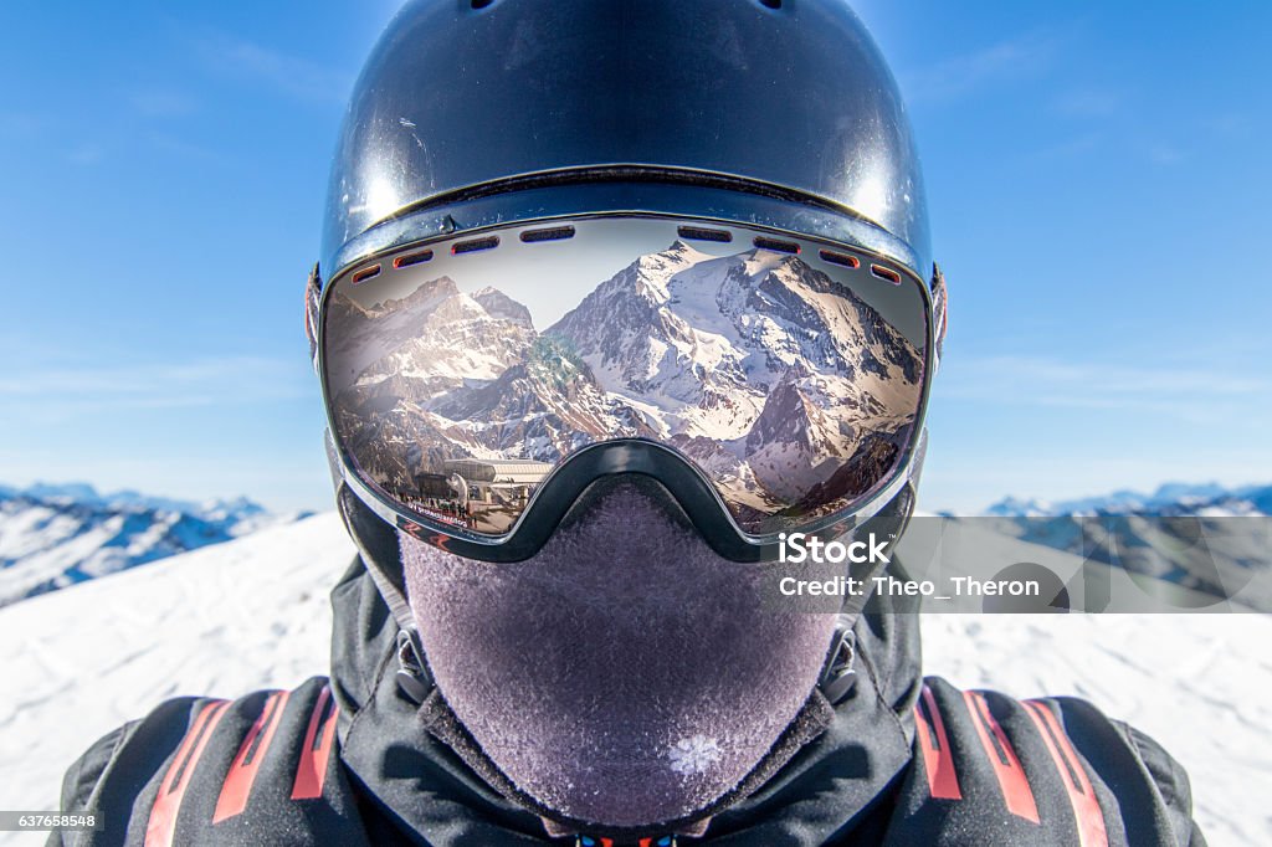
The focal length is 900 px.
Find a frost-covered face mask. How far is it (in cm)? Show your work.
Position in the image: (621, 665)
Edge pixels: (415, 615), (827, 709)
Span in the image = √((827 - 415)² + (709 - 615)²) = 423 px
Actual span ≈ 12.0 cm
Depth = focal length · actual span / span in the image = 900 · 12.0 / 423 = 25.5 cm
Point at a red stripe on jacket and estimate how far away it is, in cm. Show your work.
Position in the image: (1003, 759)
Edge pixels: (969, 691), (1031, 822)
Span in the image = √((1031 - 969)² + (822 - 691)²) = 145 px
Actual span ≈ 5.1 cm
Depth = focal length · actual span / span in the image = 900 · 5.1 / 145 = 31.7 cm
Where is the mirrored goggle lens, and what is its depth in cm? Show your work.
Position in the image: (622, 365)
Edge pixels: (327, 365), (922, 365)
Span in the image = 922 - 327 = 595 px
Actual span ≈ 18.8 cm
Depth = focal length · actual span / span in the image = 900 · 18.8 / 595 = 28.4 cm
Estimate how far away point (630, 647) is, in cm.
24.7
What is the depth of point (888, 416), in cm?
29.8
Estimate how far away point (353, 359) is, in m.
0.296
